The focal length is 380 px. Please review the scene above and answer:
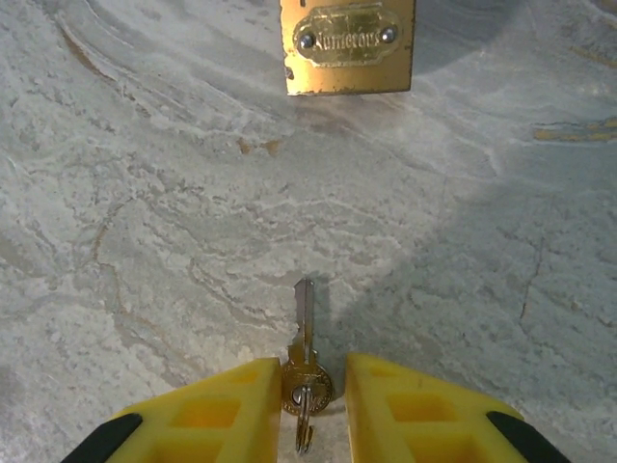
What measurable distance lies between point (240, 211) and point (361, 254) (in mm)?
34

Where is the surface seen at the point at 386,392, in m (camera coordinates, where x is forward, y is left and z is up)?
(0.071, -0.014, -0.031)

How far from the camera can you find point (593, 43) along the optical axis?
9.1 cm

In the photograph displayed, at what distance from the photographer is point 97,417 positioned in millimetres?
103

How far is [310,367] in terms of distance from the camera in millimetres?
94

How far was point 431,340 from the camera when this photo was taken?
92 millimetres

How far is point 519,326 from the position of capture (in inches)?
3.54

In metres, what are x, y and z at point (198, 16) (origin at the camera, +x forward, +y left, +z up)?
(0.104, 0.031, 0.060)

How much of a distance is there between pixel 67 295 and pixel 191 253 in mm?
39

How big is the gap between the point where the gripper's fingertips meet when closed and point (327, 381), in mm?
4

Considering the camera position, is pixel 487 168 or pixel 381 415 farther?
pixel 487 168

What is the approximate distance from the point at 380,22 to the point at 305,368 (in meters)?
0.082

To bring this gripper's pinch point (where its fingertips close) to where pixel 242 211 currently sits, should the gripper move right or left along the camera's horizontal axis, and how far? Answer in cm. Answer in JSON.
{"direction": "left", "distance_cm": 1.9}

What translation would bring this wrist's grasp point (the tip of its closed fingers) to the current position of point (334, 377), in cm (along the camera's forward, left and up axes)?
(0.2, -0.5, -0.2)

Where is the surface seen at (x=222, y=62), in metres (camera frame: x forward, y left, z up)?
(0.103, 0.024, 0.046)

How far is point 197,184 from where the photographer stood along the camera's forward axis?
0.336 ft

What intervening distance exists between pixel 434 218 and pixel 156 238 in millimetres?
74

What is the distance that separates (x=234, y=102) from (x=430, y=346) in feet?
0.266

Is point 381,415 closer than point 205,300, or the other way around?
point 381,415

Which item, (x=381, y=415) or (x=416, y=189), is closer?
(x=381, y=415)

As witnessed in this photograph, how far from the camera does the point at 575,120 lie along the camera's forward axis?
0.298ft

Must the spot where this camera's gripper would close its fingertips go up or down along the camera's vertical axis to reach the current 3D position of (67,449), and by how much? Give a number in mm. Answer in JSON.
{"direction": "down", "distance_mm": 24}

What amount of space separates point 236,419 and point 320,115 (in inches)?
2.88

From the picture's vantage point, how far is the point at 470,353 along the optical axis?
0.298 ft

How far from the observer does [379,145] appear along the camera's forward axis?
0.097 meters
